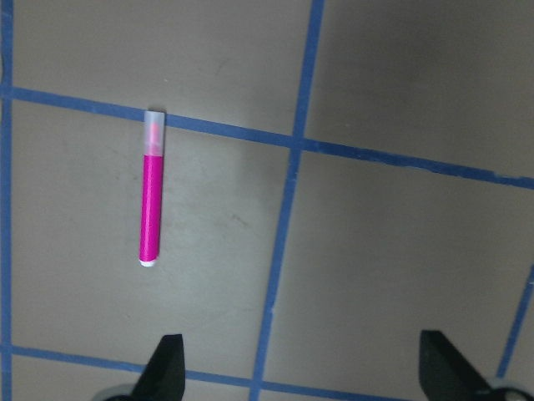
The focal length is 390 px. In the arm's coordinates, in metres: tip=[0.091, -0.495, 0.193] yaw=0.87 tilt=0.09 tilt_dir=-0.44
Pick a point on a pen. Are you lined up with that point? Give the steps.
Pen: pixel (154, 119)
Spot straight below the gripper: (279, 224)
Gap right in the image ≈ -0.101 m
Gap up in the image ≈ 0.095 m
Image right, in the arm's axes = (cos(yaw), sin(yaw)) = (cos(0.87), sin(0.87)) = (0.645, 0.764)
Image up, in the arm's axes = (-sin(yaw), cos(yaw)) = (-0.764, 0.645)
Move = gap right × image right + gap up × image up = -0.101 × (0.645, 0.764) + 0.095 × (-0.764, 0.645) = (-0.138, -0.016) m
Target = tip + move = (0.091, -0.495) + (-0.138, -0.016) = (-0.047, -0.511) m
Length of the move = √((-0.138)² + (-0.016)²) = 0.139 m
Lined up (within 0.02 m)? 0.139 ≥ 0.02, so no
